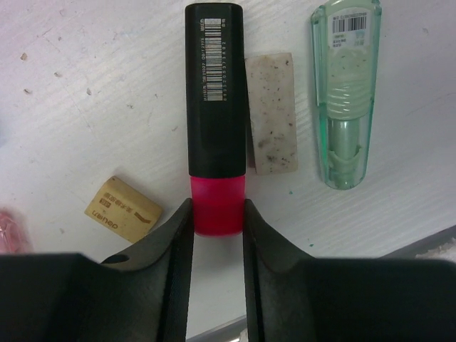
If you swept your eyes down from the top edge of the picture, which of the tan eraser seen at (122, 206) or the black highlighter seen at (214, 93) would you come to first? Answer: The black highlighter.
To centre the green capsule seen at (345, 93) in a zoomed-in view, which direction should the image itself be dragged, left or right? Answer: Left.
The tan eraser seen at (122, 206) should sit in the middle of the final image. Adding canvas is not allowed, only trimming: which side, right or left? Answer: Right.
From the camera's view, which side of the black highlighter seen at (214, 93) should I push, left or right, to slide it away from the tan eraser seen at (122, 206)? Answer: Left.
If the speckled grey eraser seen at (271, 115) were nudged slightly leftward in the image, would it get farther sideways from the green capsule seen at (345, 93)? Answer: Yes.
